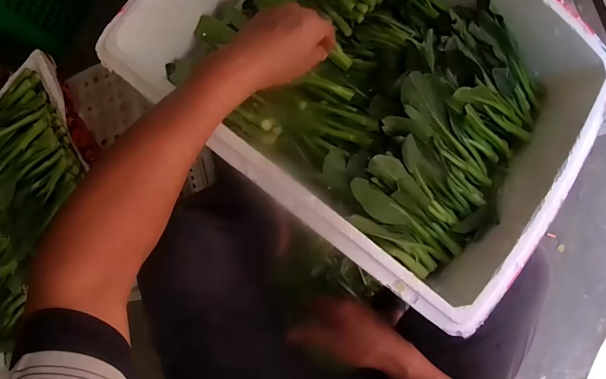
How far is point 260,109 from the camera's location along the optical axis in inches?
21.03

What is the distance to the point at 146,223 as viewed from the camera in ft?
0.941

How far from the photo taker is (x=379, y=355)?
40.5 cm

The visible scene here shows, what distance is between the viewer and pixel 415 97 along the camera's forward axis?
0.462 meters

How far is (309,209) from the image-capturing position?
388mm

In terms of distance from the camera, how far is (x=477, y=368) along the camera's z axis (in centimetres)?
42.1

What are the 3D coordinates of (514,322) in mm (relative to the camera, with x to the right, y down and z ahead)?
(285, 178, 433)

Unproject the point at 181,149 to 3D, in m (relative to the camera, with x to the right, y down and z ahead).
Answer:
(-0.099, -0.033, 0.302)

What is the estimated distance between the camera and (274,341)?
423 mm

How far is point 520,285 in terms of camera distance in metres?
0.435

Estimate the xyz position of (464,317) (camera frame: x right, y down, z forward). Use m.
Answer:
(0.178, 0.140, 0.376)

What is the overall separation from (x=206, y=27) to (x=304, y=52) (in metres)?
0.257

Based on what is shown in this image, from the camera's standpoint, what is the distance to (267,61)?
34.2 centimetres
